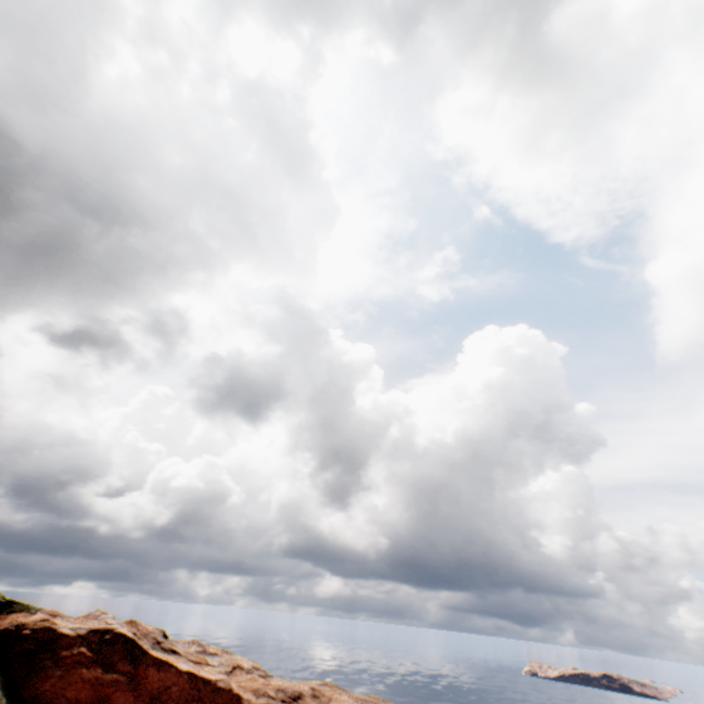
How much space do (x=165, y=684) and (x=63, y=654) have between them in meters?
8.83

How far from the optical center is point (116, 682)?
33.1 m

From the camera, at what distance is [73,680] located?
31.7m

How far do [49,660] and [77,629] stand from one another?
267 centimetres

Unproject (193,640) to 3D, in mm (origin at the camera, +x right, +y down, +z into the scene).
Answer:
(-22291, 40285, 55140)

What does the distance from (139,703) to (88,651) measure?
6.21m

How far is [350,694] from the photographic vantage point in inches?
2067

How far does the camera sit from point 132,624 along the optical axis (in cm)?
4903

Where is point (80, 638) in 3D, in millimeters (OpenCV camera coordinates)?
(-23826, 25032, 34190)

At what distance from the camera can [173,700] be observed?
112 feet

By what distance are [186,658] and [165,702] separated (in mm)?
20009

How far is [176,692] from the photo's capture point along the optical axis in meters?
34.5

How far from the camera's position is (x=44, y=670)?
31.6 m

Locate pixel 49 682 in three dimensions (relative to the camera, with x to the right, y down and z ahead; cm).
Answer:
(-2427, 2637, 3114)

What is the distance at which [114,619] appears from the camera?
44848mm

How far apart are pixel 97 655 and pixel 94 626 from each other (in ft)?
8.02

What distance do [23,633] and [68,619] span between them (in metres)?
9.09

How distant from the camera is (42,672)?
103ft
